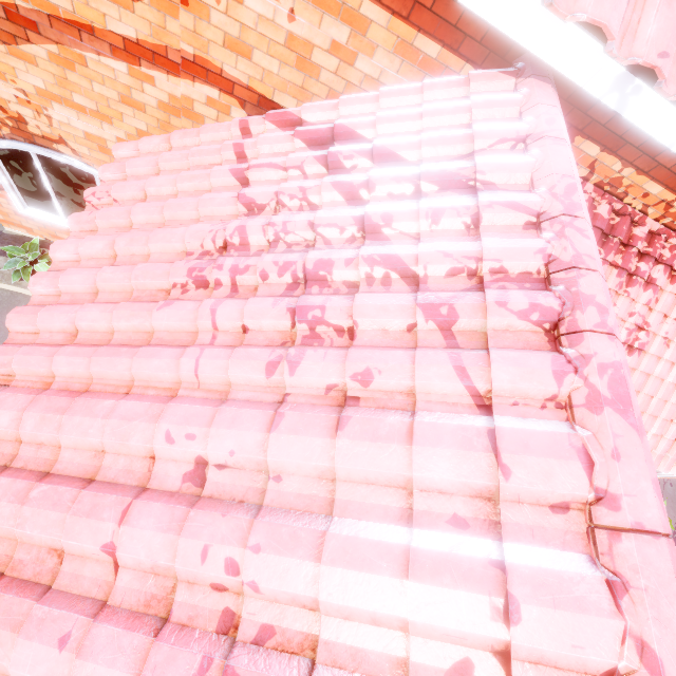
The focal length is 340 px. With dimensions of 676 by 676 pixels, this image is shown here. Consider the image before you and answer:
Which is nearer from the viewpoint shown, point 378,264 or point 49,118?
point 378,264

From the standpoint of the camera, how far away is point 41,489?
2.09m

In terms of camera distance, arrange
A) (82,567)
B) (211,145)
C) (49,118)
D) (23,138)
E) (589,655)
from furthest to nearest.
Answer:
(23,138)
(49,118)
(211,145)
(82,567)
(589,655)

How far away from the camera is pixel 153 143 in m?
3.76

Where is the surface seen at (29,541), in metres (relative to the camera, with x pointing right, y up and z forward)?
(-1.83, -1.21, 2.00)

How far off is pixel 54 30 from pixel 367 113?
298 cm

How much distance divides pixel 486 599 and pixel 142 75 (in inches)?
193

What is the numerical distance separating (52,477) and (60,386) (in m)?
0.70

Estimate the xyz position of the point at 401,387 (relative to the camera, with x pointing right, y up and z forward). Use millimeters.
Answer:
(351, -270, 1858)

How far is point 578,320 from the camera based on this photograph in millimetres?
1749

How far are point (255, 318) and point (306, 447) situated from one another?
0.94 m

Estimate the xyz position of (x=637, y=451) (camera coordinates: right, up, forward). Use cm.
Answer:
(130, -49, 146)

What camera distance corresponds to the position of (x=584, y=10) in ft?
6.82

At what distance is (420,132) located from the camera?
283cm

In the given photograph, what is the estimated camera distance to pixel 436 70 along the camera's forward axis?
3.02 metres

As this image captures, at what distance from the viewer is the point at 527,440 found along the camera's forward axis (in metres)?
1.56

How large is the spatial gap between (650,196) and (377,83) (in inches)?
133

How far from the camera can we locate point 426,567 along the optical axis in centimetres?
143

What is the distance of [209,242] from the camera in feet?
9.16

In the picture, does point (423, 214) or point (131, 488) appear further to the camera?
point (423, 214)

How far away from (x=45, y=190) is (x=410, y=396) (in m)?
6.25

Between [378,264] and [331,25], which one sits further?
[331,25]

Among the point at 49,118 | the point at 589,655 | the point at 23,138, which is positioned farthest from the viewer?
the point at 23,138
